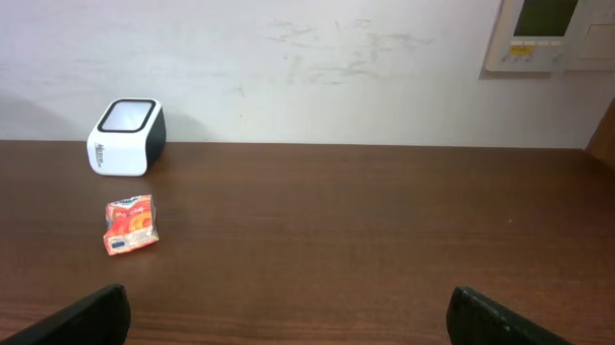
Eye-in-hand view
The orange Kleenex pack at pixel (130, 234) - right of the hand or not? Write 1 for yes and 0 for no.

0

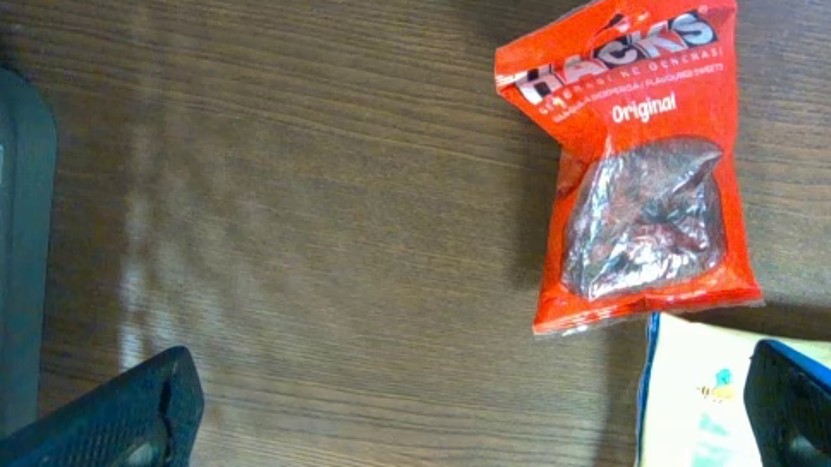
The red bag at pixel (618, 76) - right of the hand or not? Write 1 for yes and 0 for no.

1

